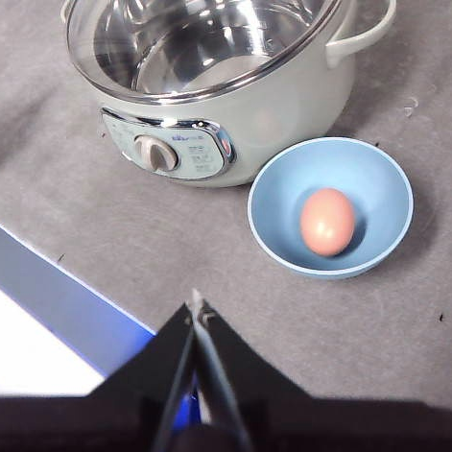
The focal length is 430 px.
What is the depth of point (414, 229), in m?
0.36
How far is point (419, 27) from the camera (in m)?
0.45
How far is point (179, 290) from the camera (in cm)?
39.2
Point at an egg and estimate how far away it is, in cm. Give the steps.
Pixel: (326, 218)
Endpoints: (327, 188), (327, 255)
Size in the image = 255 - 188 = 67 px
Actual size: about 5.6 cm
Distance = focal length * actual size / size in the image = 430 * 5.6 / 67 = 35.9 cm
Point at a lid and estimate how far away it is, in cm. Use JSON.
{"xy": [152, 52], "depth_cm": 44.9}
